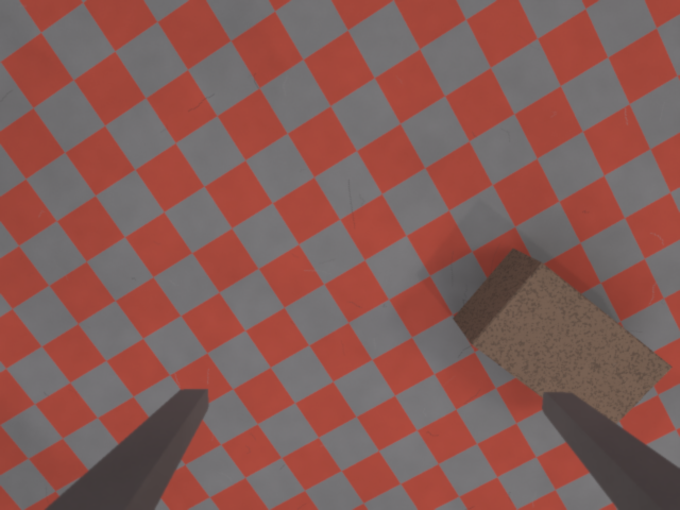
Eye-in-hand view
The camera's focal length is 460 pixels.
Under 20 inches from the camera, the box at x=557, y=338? Yes.
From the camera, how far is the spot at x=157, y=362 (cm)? That's 30.4 centimeters.
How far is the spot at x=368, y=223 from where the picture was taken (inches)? Its depth is about 11.2 inches.
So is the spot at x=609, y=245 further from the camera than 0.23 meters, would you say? Yes.
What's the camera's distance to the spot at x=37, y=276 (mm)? The spot at x=37, y=276 sits about 292 millimeters away.
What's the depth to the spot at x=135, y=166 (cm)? Roughly 27.8 centimeters from the viewpoint.
